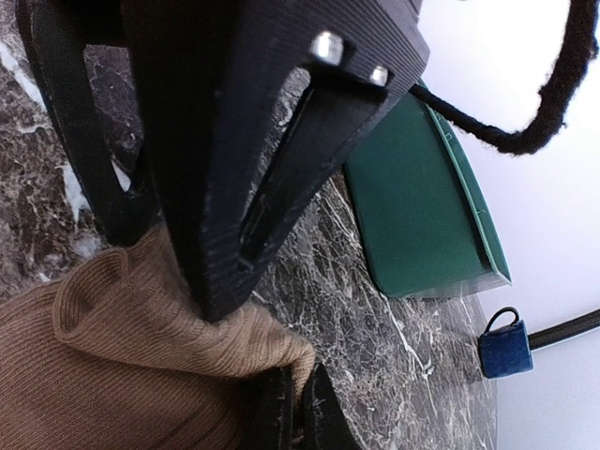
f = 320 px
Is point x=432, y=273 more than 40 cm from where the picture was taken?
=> no
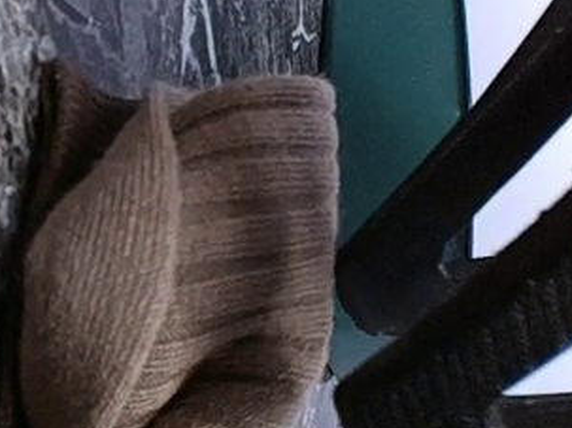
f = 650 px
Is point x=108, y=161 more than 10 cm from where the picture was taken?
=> no
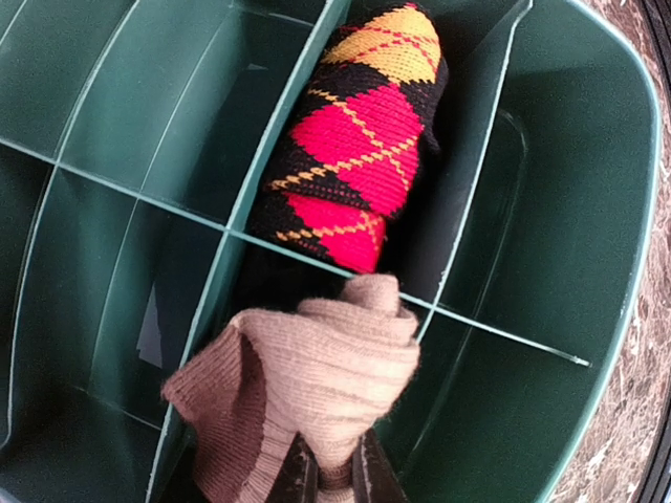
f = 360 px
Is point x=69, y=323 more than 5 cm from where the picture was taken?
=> yes
